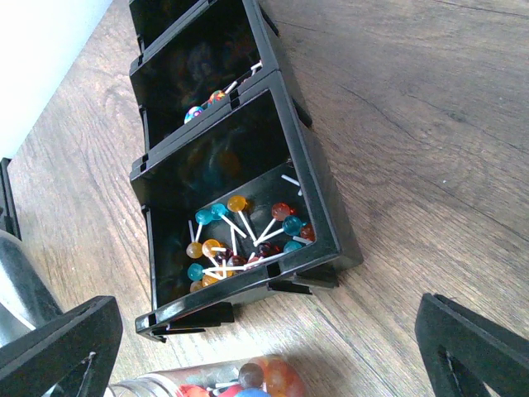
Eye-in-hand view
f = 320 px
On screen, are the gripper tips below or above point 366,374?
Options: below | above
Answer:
above
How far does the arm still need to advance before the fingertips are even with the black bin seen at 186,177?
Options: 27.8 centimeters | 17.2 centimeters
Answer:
17.2 centimeters
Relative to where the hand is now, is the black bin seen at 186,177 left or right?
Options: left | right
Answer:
left
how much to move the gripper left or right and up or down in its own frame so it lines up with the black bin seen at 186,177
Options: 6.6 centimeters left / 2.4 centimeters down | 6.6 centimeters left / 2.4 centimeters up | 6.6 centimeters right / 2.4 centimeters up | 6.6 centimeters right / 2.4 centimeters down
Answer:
6.6 centimeters left / 2.4 centimeters down
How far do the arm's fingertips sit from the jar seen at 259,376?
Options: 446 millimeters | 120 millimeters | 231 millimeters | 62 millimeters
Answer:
120 millimeters
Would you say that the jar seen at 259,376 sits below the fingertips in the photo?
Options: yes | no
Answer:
yes
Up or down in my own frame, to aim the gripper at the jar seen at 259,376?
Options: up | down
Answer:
down
